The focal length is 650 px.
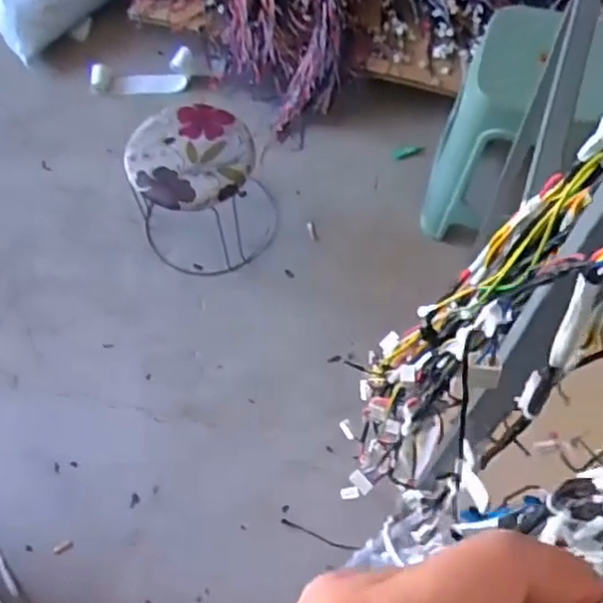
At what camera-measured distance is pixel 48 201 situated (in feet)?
5.35

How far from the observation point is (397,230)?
5.134 ft

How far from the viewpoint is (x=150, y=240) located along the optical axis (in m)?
1.57

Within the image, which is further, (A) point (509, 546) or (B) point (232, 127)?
(B) point (232, 127)

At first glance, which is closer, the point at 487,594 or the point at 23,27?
the point at 487,594

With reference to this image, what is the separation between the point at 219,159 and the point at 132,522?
2.505 feet

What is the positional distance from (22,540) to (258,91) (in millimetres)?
1202

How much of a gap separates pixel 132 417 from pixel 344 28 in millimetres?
1060

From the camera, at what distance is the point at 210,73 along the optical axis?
1.75 meters

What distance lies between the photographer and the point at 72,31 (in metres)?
1.74

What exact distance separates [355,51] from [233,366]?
0.84m

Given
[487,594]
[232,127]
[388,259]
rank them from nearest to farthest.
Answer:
[487,594] → [232,127] → [388,259]

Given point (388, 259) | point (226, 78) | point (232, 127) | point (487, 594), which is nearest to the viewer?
point (487, 594)

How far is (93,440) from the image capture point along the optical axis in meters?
1.38

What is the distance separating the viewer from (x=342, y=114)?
1.65 meters

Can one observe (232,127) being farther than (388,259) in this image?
No

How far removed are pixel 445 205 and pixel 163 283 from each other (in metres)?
0.68

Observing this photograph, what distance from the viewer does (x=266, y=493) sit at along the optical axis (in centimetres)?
133.5

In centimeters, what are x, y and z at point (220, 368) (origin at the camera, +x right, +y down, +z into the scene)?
(-18.3, 15.0, 145.6)

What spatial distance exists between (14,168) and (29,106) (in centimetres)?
16.6

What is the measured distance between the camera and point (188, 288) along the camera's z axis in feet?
5.01

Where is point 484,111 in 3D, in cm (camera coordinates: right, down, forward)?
(35.0, -36.3, 124.2)

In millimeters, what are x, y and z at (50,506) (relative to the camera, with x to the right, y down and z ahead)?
(-509, 415, 1314)
